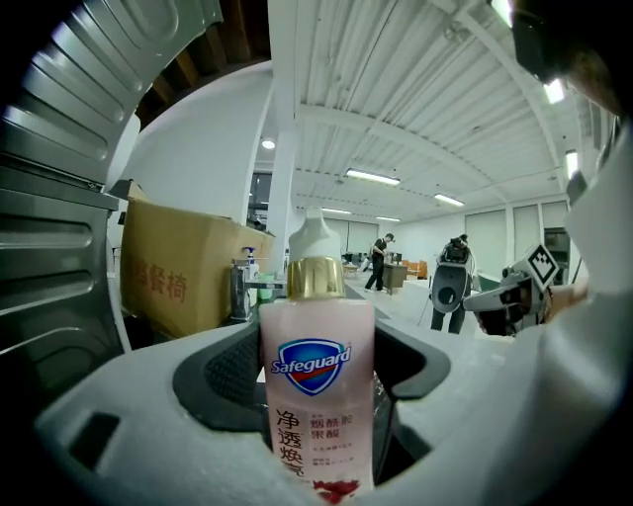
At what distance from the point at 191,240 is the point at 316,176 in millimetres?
3827

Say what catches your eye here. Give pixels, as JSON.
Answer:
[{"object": "pink soap bottle", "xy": [317, 385]}]

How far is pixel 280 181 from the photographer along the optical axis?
180.7cm

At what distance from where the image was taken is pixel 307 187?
441.7 centimetres

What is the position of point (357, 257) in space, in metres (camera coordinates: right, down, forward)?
(1.554, 0.345, 5.506)

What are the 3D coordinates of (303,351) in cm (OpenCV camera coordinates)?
(-0.8, 6.3, 8.0)

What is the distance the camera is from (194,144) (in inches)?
33.02

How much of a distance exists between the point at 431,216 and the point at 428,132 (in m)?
4.258

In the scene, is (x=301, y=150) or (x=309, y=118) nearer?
(x=309, y=118)

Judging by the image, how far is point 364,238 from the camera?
562.0cm

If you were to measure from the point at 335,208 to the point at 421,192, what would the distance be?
297.0 centimetres

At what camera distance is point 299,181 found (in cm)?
403.5

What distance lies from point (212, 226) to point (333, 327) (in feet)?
1.434

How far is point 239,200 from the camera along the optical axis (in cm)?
92.7

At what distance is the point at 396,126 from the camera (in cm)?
168.2

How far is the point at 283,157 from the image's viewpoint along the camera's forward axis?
1.814 meters

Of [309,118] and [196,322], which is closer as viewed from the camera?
[196,322]
